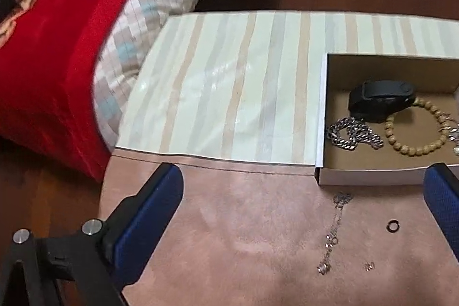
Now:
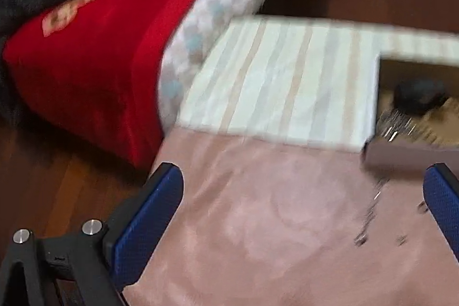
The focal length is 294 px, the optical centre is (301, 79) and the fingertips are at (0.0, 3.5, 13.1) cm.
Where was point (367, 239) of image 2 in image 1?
[330, 267]
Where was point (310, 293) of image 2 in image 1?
out of view
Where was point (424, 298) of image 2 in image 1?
out of view
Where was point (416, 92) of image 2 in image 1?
[379, 91]
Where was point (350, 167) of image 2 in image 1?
[305, 187]
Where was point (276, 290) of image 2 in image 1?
out of view
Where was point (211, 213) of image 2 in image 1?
[162, 247]
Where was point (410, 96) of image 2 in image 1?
[372, 96]
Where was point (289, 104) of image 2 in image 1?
[231, 117]
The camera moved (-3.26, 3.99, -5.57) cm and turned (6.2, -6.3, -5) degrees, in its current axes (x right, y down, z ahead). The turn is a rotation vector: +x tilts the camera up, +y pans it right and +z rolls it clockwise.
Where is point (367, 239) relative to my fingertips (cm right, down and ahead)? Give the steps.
Match in image 1: (330, 267)
Lens distortion: too large to triangulate
Estimated depth ≈ 27.1 cm
Right of the camera ≈ 6.9 cm
Down from the camera ≈ 16.8 cm
From the fingertips = (right, down, depth) - fingertips = (6.9, 16.8, 27.1) - (0.0, 3.5, 13.1) = (6.9, 13.3, 14.0) cm
Is that point where the fingertips would close? no
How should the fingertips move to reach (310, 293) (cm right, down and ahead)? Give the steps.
Match in image 1: out of view, so can't triangulate
Estimated depth ≈ 23.8 cm
Right of the camera ≈ 0.9 cm
Down from the camera ≈ 21.6 cm
From the fingertips = (right, down, depth) - fingertips = (0.9, 21.6, 23.8) - (0.0, 3.5, 13.1) = (0.9, 18.1, 10.7) cm
Is that point where the fingertips would close? no
